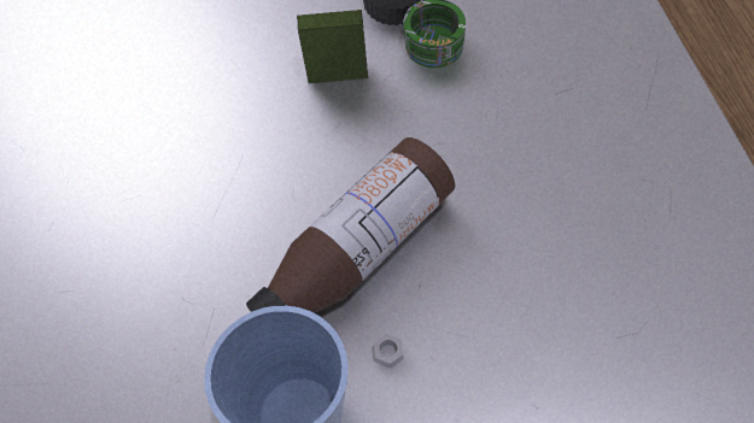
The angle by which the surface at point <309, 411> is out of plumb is 90 degrees.
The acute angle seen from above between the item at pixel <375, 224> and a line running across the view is 47 degrees.
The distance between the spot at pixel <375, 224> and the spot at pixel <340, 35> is 14.0 cm.
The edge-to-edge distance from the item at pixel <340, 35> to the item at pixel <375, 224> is 7.6 cm.
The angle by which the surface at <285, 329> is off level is 82 degrees.
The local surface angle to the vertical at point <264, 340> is 8 degrees.
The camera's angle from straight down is 30 degrees.
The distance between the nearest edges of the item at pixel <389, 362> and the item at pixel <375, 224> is 3.1 cm.
